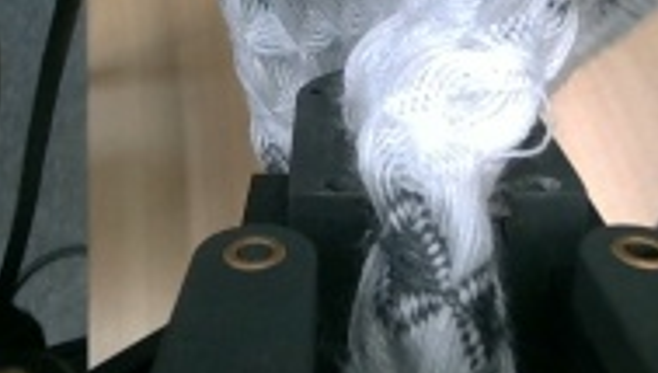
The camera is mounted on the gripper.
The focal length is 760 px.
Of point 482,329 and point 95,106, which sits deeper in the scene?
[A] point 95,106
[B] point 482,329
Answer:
[A] point 95,106
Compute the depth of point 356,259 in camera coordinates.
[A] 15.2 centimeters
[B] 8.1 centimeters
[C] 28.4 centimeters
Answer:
[B] 8.1 centimeters
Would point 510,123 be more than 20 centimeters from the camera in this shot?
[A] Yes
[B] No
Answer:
[B] No
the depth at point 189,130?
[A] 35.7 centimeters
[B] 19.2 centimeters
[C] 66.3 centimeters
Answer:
[A] 35.7 centimeters
